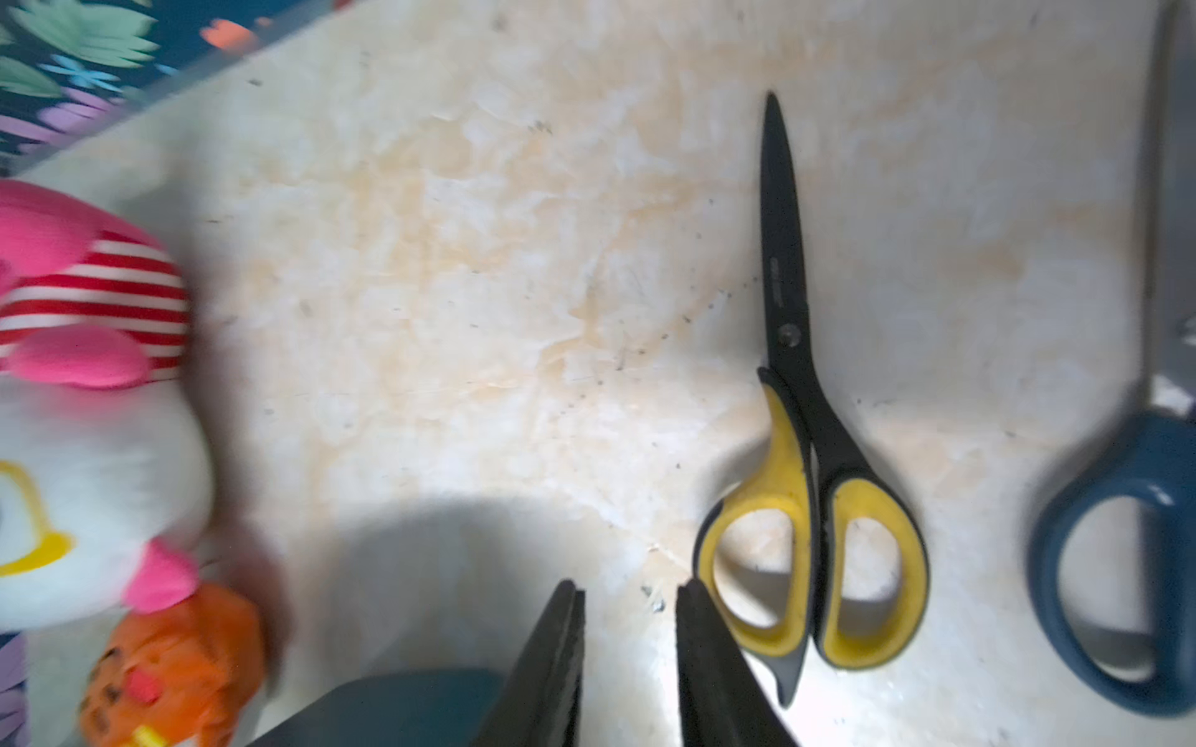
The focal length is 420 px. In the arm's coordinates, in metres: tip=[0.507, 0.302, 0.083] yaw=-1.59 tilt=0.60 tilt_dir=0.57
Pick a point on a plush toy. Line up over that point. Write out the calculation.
Plush toy: at (106, 470)
Spot straight below the gripper: (667, 522)
Error right in the picture ≈ -0.232 m
Error up in the picture ≈ 0.010 m
Picture right, in the arm's axes = (cos(yaw), sin(yaw)) = (cos(-1.59), sin(-1.59)) = (-0.019, -1.000)
Picture up, in the arm's axes = (-sin(yaw), cos(yaw)) = (1.000, -0.019)
Move = error right × picture right + error up × picture up = -0.232 × (-0.019, -1.000) + 0.010 × (1.000, -0.019) = (0.014, 0.232) m
Target = tip + move = (0.507, 0.302) + (0.014, 0.232) = (0.521, 0.534) m
Distance to move = √(0.014² + 0.232²) = 0.232 m
Lined up to begin with (within 0.02 m)? 0.232 ≥ 0.02, so no
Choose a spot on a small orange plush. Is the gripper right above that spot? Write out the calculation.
Small orange plush: at (180, 670)
Spot straight below the gripper: (667, 522)
Error right in the picture ≈ -0.200 m
Error up in the picture ≈ -0.069 m
Picture right, in the arm's axes = (cos(yaw), sin(yaw)) = (cos(-1.59), sin(-1.59)) = (-0.019, -1.000)
Picture up, in the arm's axes = (-sin(yaw), cos(yaw)) = (1.000, -0.019)
Move = error right × picture right + error up × picture up = -0.200 × (-0.019, -1.000) + (-0.069) × (1.000, -0.019) = (-0.065, 0.201) m
Target = tip + move = (0.507, 0.302) + (-0.065, 0.201) = (0.442, 0.503) m
Distance to move = √((-0.065)² + 0.201²) = 0.211 m
Lined up (within 0.02 m)? 0.211 ≥ 0.02, so no
